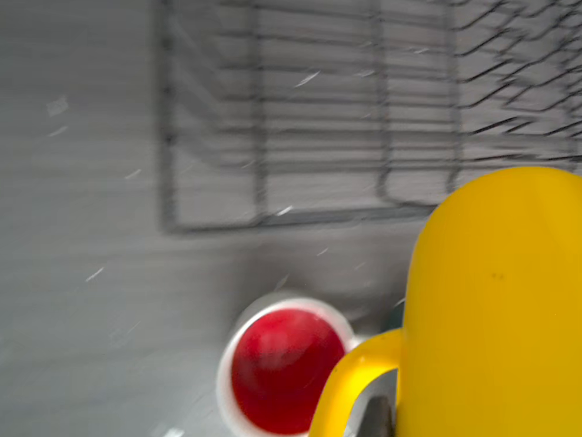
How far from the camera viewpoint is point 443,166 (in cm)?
37.5

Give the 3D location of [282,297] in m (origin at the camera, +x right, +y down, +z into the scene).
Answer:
(-0.003, 0.062, 0.356)

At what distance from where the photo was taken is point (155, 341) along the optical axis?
347 mm

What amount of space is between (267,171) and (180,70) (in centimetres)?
10.3

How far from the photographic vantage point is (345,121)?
369mm

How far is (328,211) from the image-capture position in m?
0.363

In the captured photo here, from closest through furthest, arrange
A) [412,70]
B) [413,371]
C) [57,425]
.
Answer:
[413,371]
[57,425]
[412,70]

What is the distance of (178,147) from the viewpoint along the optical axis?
1.167 feet

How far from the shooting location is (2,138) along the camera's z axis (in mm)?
346

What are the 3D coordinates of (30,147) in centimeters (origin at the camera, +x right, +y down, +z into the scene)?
(-17.8, -5.0, 34.8)

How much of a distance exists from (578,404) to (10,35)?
411 millimetres

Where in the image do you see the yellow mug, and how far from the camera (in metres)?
[559,323], 0.060 metres

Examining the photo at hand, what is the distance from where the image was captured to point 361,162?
368 mm

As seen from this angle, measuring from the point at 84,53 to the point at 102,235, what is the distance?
0.431ft

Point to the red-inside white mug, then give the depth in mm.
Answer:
(283, 370), 334 mm

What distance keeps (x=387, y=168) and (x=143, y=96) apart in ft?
0.690

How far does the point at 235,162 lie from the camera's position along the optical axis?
358 millimetres

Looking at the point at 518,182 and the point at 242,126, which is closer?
the point at 518,182

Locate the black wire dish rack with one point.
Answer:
[375,42]

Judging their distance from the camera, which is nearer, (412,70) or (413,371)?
(413,371)
